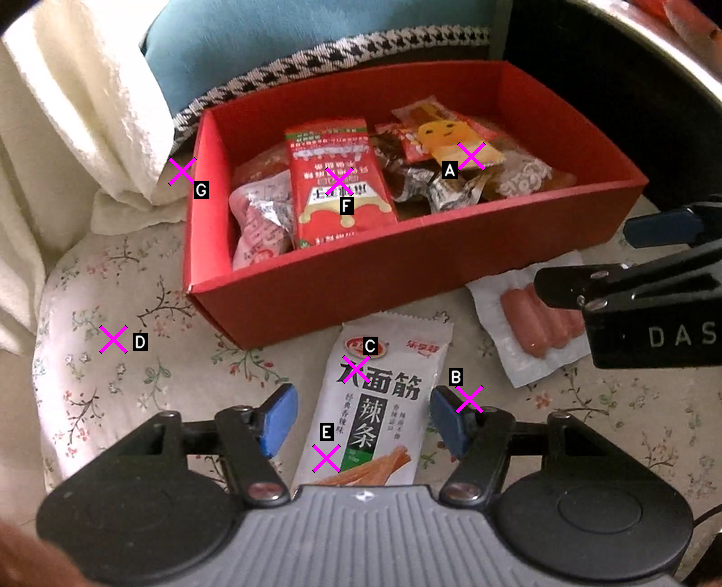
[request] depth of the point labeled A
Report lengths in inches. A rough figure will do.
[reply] 7 in
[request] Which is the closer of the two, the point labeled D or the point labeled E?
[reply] the point labeled E
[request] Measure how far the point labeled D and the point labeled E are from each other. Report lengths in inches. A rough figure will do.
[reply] 7 in
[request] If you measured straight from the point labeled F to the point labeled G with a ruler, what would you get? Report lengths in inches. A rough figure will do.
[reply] 6 in
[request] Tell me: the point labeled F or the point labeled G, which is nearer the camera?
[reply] the point labeled F
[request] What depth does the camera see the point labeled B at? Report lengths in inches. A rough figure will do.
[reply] 7 in
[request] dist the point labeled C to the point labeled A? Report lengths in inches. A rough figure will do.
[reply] 6 in
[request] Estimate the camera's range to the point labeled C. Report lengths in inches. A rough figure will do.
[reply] 7 in
